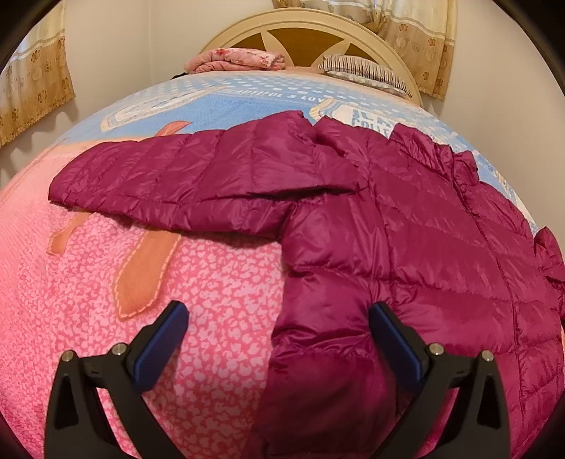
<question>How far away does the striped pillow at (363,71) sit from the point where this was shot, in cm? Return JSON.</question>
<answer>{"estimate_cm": 89.7}</answer>
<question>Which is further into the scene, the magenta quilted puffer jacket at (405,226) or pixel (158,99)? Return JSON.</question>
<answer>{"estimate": "pixel (158,99)"}</answer>
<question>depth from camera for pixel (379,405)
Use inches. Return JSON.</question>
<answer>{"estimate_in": 2.5}</answer>
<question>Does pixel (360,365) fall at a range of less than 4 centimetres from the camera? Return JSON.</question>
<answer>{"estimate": false}</answer>
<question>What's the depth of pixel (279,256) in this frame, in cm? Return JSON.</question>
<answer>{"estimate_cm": 12.2}</answer>
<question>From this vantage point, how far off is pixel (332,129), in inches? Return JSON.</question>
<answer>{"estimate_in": 7.6}</answer>
